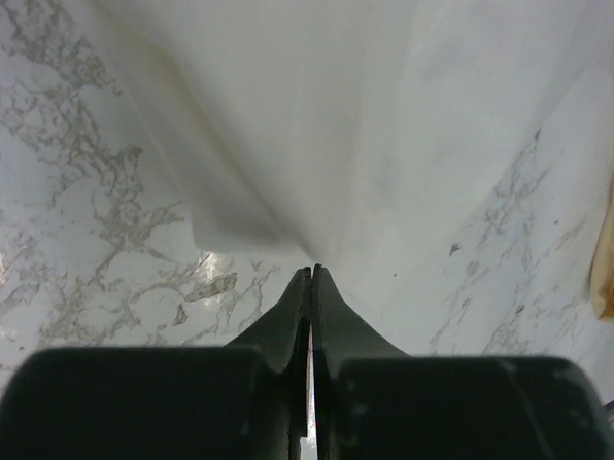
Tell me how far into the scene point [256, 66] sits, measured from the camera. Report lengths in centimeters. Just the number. 17.0
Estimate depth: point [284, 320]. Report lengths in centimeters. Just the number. 9.3
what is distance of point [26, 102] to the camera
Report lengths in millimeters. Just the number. 140
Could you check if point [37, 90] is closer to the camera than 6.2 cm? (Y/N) N
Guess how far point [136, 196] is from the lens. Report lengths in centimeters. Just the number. 16.8
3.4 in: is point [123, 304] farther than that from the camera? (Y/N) Y
